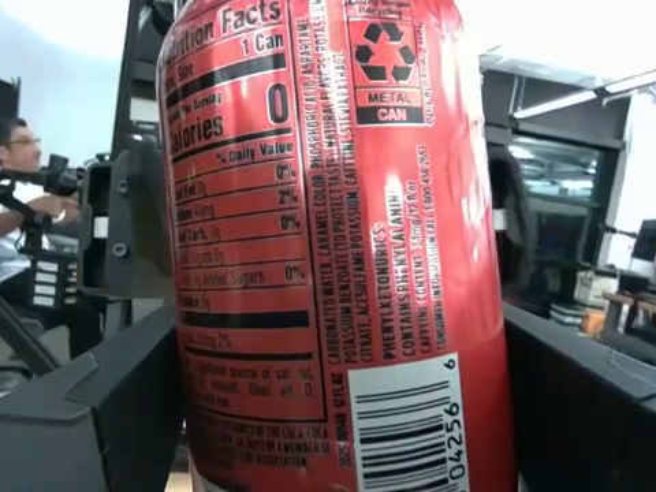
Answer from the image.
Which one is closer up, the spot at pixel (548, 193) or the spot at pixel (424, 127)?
the spot at pixel (424, 127)
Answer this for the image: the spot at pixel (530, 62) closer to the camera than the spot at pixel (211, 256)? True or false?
false
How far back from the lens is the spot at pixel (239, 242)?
about 0.07 m
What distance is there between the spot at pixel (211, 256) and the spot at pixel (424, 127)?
about 0.04 m
